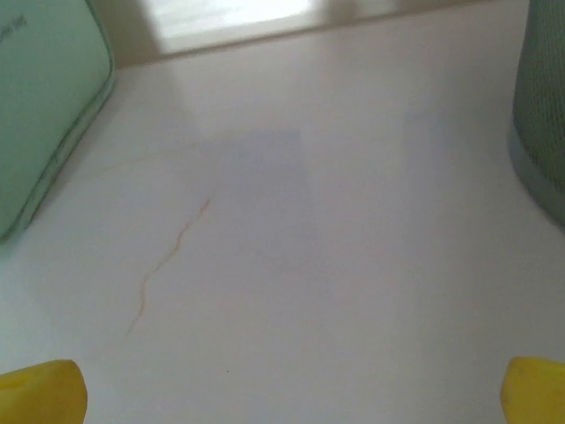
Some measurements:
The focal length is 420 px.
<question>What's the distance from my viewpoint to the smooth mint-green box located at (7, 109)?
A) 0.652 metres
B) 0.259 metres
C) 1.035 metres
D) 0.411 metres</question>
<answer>B)</answer>
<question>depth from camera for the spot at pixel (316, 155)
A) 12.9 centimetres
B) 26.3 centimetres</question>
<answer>B)</answer>
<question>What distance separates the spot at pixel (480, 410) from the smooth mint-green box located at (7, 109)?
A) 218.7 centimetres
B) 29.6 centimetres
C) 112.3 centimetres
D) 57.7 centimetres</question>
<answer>B)</answer>
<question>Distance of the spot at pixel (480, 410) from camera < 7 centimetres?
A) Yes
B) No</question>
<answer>B)</answer>
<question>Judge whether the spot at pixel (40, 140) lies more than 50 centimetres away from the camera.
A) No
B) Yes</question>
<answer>A)</answer>
